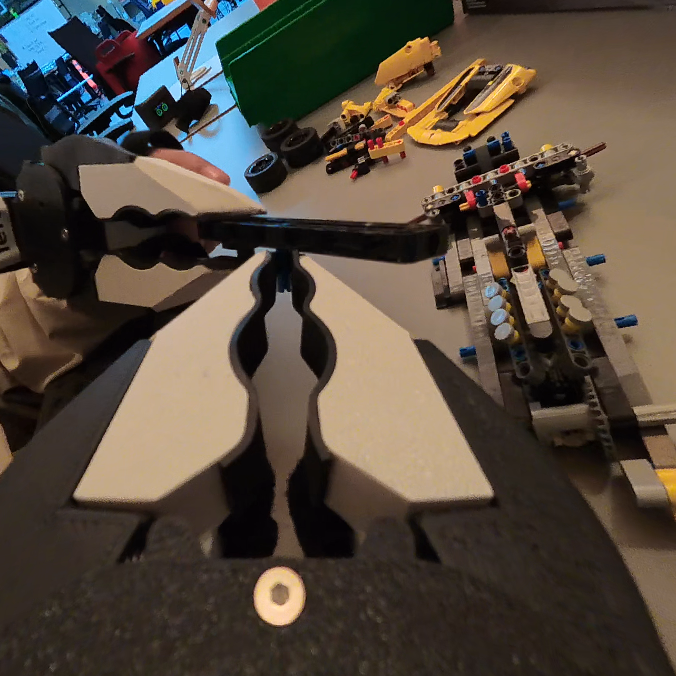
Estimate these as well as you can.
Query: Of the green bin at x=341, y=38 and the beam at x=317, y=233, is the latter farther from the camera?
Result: no
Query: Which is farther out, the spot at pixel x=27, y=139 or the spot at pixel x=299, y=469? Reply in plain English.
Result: The spot at pixel x=27, y=139 is the more distant one.
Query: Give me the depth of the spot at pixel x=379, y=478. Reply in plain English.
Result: Roughly 7.0 cm.
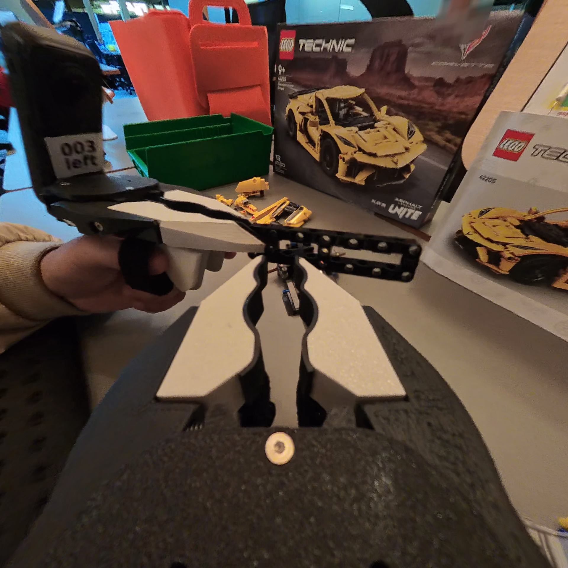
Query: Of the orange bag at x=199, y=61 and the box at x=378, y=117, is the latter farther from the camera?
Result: no
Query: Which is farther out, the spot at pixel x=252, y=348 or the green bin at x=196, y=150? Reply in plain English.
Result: The green bin at x=196, y=150 is the more distant one.
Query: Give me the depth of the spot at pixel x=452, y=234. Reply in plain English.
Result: Roughly 32.0 cm.
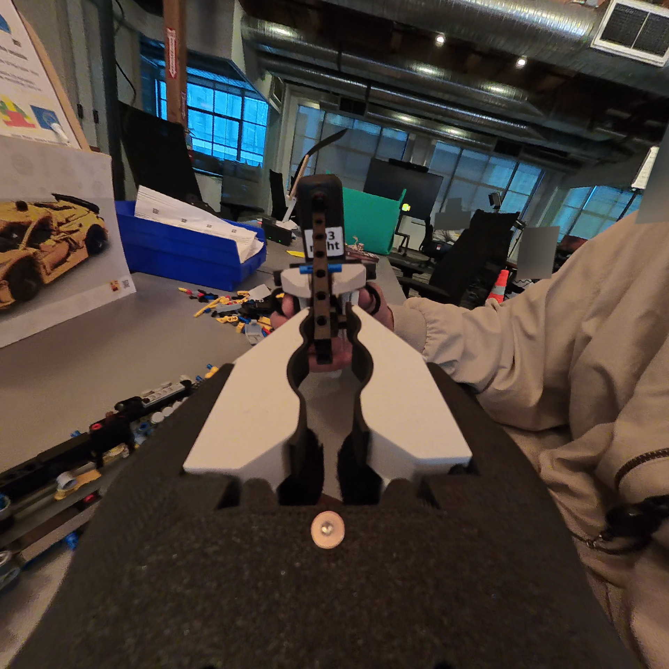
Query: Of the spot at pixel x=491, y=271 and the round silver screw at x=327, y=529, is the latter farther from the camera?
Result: no
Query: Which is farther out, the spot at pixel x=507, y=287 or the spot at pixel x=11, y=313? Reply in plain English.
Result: The spot at pixel x=507, y=287 is the more distant one.
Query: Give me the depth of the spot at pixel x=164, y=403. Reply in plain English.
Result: Roughly 22.2 cm.
